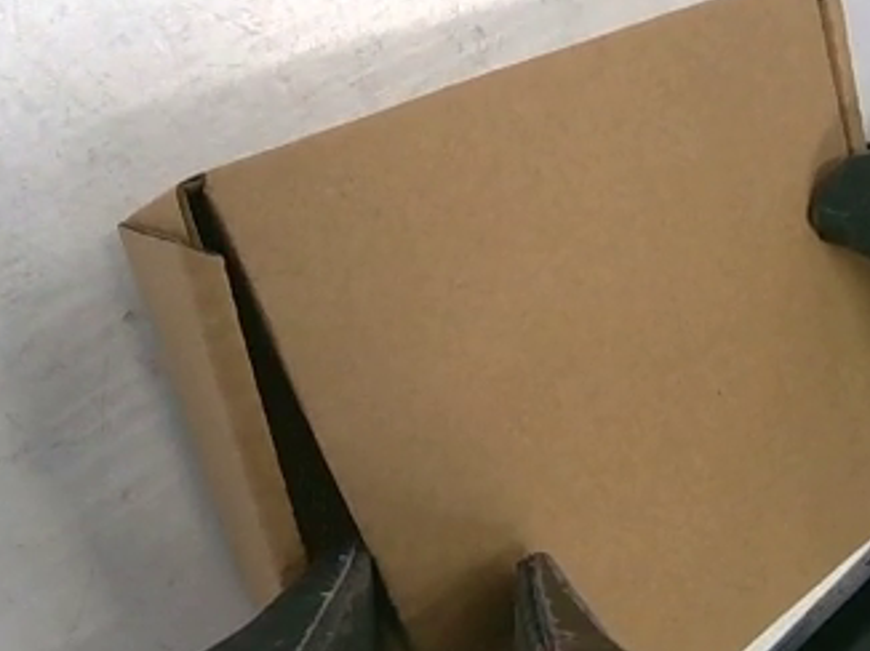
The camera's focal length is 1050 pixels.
Is the closest approach of the TCP's axis to the small brown cardboard box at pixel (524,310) within 0.01 m?
No.

How far forward along the gripper's pointing direction does the small brown cardboard box sit relative to the gripper's fingertips (m)?
0.029 m.

